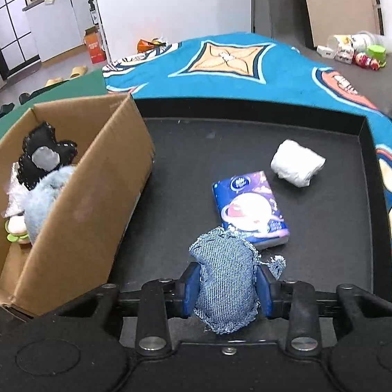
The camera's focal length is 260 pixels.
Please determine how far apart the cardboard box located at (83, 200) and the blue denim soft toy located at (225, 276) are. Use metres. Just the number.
0.108
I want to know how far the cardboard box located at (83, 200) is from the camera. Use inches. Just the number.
6.1
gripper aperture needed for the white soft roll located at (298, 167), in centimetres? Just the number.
4.4
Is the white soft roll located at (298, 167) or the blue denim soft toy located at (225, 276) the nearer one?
blue denim soft toy
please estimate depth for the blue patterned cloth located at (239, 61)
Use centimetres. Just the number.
44.5
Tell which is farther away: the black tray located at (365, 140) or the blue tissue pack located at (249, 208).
black tray
